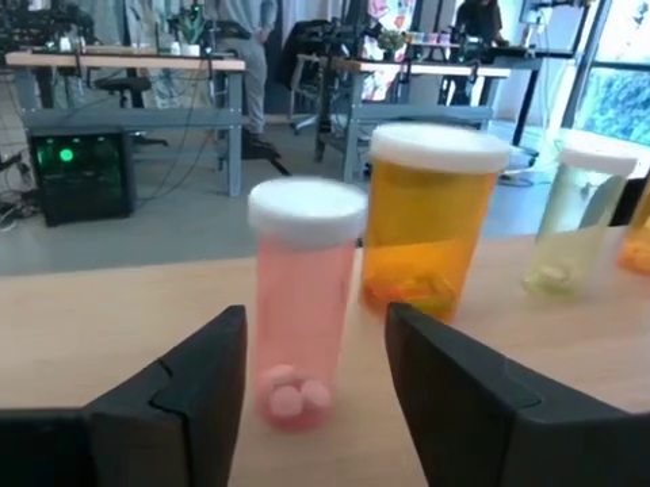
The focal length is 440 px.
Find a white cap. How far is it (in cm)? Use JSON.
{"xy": [420, 146], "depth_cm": 14.1}
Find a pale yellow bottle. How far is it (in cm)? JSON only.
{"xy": [597, 164], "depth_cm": 16.2}
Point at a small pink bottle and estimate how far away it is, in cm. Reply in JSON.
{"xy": [317, 236], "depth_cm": 9.4}
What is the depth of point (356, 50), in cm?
309.7
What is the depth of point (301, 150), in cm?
383.8
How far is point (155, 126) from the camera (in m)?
2.624
